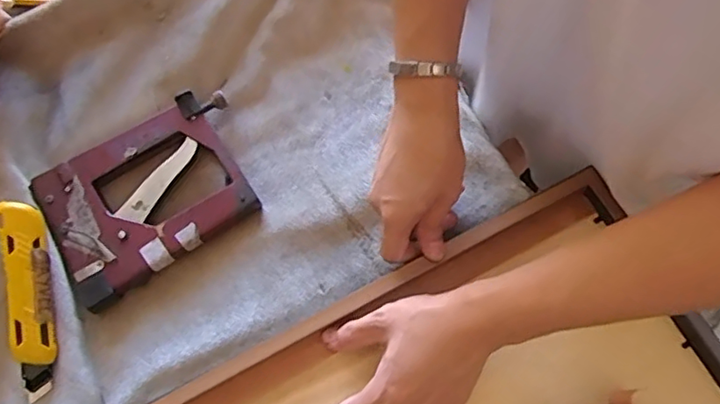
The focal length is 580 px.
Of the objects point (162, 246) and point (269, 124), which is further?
point (269, 124)

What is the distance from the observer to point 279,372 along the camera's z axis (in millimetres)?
460

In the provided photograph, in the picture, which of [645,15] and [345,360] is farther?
[345,360]

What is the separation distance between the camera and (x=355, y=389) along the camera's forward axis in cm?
45.3

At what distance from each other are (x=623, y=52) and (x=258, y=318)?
33.0cm

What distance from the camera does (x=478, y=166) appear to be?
519mm

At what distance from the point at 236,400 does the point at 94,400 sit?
0.372 feet

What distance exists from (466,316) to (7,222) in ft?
1.172

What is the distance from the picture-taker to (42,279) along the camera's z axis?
454mm

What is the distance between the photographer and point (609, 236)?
360mm

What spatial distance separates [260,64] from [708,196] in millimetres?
381

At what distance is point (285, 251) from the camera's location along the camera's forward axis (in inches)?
19.44

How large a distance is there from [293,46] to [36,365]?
35.3cm

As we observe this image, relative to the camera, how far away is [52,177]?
0.494 m

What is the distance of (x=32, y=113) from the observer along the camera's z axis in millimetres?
511

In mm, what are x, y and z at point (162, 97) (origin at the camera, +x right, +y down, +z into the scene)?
(-180, -95, 530)

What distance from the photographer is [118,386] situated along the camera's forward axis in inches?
18.08

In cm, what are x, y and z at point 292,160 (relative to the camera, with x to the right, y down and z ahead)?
(-6.1, -3.7, 52.4)

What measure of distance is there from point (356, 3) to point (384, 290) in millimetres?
284

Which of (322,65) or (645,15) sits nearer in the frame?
(645,15)

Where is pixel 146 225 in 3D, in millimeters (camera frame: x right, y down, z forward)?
(-179, 20, 485)

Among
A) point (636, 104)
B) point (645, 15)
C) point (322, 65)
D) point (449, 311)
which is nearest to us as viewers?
point (645, 15)

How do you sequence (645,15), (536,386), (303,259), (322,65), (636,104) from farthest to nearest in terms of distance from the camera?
(322,65)
(303,259)
(536,386)
(636,104)
(645,15)
